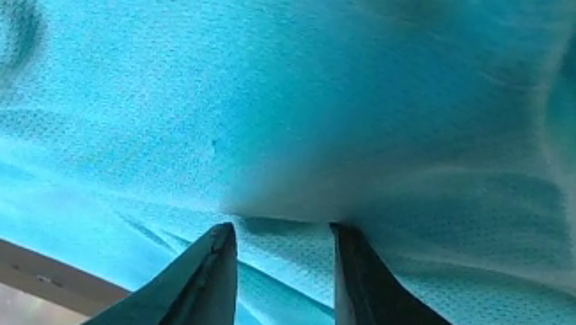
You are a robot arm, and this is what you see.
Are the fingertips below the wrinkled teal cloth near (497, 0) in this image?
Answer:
Yes.
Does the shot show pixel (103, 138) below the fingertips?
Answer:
No.
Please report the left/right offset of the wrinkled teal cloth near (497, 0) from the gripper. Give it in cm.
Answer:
2.8 centimetres to the right.
